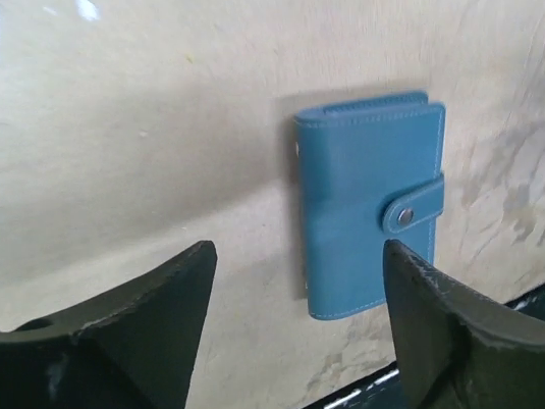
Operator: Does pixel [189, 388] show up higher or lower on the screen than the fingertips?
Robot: Pixel [189, 388] is lower in the frame.
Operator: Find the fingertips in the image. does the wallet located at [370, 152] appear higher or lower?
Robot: The wallet located at [370, 152] is higher in the image.
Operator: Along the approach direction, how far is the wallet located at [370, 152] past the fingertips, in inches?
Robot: 1.9 in ahead.
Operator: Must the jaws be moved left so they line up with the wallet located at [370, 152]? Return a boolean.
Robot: false
